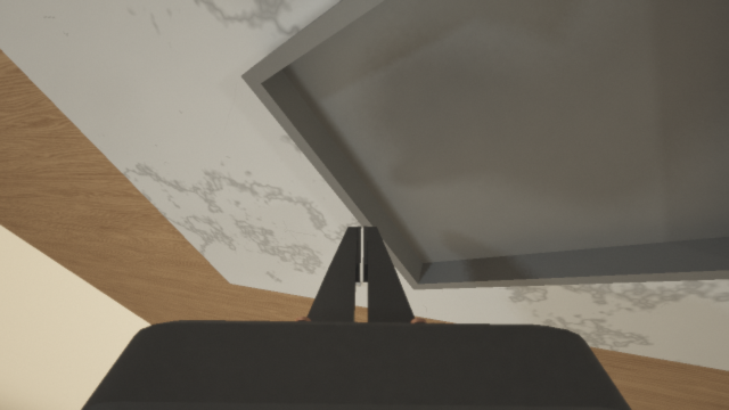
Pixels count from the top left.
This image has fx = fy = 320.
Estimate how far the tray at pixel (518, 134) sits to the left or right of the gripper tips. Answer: 7.0 centimeters to the right
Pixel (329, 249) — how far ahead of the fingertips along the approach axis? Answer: 7.8 centimeters
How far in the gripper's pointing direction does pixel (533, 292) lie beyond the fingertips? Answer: 2.8 centimeters
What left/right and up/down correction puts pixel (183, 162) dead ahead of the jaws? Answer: 13.8 centimeters to the left and 0.1 centimeters up
